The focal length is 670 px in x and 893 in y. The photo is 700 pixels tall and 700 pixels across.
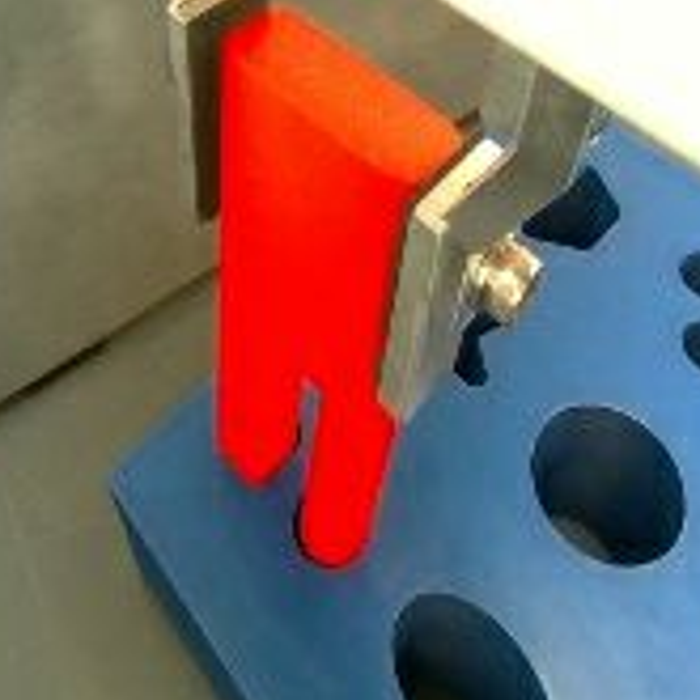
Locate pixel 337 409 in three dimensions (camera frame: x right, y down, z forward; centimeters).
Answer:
(-0.3, 1.1, 15.6)

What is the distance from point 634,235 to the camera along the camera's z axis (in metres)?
0.260

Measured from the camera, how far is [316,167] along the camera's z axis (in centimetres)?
13.0

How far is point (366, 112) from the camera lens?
129mm

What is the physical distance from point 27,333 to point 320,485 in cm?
16.9

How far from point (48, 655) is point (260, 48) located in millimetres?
176

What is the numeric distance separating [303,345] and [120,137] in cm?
17.9

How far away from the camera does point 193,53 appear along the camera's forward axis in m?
0.133

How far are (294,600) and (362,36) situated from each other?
236mm

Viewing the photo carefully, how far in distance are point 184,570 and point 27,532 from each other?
10.0 cm

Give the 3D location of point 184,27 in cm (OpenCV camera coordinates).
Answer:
(-3.2, -4.7, 13.0)

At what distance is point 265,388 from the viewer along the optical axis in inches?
6.87

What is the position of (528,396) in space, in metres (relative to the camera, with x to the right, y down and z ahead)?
(0.056, 0.012, 0.220)

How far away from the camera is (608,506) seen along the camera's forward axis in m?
0.239

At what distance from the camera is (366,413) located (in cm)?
15.3

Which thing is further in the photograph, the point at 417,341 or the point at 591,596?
the point at 591,596

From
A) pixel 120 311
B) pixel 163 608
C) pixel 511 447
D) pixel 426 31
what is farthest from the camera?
pixel 426 31

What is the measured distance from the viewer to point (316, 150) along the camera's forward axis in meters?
0.129

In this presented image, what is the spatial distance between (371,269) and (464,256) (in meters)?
0.022

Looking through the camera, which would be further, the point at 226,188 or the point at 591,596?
the point at 591,596

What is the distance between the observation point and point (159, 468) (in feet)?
0.667

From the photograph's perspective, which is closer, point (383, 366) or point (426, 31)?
point (383, 366)

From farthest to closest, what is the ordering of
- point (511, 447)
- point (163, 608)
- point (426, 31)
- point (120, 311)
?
point (426, 31), point (120, 311), point (163, 608), point (511, 447)
